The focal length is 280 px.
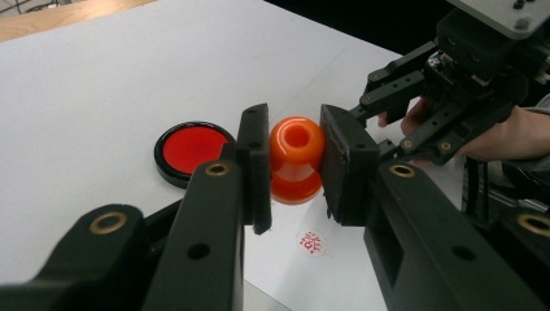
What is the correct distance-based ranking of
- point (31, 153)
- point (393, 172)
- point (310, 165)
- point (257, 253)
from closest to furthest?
point (393, 172) < point (310, 165) < point (257, 253) < point (31, 153)

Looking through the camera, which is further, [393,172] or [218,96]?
[218,96]

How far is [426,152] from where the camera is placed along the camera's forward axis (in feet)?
0.605

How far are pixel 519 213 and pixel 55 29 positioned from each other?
17.93 inches

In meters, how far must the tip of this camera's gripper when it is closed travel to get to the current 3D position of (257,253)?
0.116

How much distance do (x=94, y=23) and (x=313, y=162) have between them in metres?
0.403

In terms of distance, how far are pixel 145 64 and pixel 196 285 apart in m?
0.339

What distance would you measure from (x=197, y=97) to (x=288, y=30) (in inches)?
9.44

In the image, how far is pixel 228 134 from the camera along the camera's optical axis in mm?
253

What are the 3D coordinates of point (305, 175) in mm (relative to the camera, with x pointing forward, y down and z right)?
(101, 7, 11)

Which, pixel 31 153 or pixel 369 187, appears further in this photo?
pixel 31 153

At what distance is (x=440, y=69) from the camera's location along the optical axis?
194mm

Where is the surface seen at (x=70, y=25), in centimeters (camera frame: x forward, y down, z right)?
(35.1, -16.4, -25.7)

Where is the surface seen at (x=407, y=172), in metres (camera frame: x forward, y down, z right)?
(0.074, 0.005, 0.035)

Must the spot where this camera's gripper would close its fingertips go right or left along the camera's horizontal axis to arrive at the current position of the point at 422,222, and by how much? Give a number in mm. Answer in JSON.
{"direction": "right", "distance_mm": 25}

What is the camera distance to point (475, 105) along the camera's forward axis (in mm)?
182

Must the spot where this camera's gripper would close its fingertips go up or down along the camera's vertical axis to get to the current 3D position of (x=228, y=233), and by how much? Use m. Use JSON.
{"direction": "down", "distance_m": 0.020}

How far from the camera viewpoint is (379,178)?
73 mm

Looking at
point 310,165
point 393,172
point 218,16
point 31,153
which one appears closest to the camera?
point 393,172

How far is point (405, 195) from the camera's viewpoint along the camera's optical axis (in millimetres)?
64

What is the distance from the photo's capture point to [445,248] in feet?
0.165

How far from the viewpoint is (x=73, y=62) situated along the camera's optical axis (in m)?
0.303

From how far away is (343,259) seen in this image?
20.5cm

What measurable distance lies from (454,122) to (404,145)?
3.9 centimetres

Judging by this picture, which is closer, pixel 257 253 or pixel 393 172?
pixel 393 172

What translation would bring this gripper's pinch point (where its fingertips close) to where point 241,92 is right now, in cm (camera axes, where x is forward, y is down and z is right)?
(21.4, -6.7, -4.3)

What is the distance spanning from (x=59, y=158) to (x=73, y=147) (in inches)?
0.56
